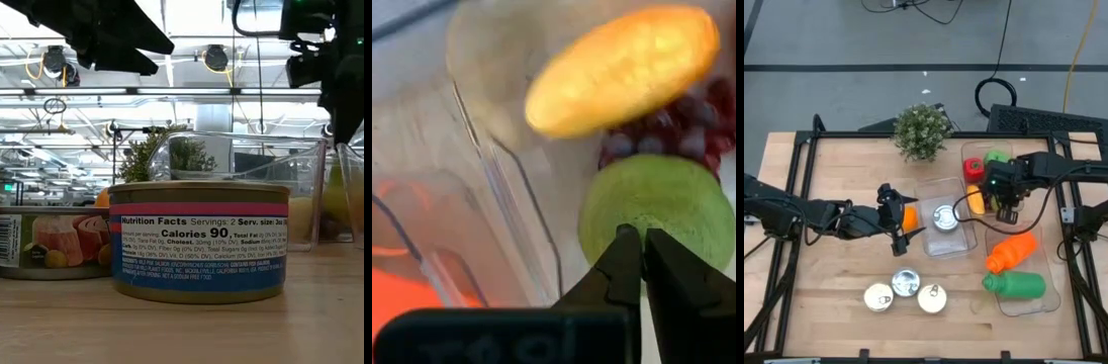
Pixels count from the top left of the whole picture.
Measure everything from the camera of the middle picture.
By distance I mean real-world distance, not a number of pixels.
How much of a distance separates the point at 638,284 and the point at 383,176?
8.40 inches

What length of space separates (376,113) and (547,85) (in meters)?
0.128

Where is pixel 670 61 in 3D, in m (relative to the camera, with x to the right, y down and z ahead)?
(0.056, -0.058, 0.148)

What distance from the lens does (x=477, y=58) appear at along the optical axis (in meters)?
0.217

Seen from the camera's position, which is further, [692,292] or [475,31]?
[475,31]

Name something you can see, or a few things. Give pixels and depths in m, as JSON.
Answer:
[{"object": "green plastic pear", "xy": [657, 211], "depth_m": 0.114}]

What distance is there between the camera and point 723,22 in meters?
0.197

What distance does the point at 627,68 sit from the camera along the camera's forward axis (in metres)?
0.151

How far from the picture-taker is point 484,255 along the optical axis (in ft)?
0.778

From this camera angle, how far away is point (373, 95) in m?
0.226

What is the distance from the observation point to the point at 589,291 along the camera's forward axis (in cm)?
6.3

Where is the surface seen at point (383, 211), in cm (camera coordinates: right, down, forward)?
(-11.1, 2.0, 23.8)

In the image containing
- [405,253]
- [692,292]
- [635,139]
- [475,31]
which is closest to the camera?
[692,292]

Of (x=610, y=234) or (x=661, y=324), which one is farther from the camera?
(x=610, y=234)

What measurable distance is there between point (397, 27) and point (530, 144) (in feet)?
0.350

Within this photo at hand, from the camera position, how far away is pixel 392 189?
235mm

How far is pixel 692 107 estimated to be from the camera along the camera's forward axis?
6.52 inches

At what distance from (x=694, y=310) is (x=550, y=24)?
200 millimetres
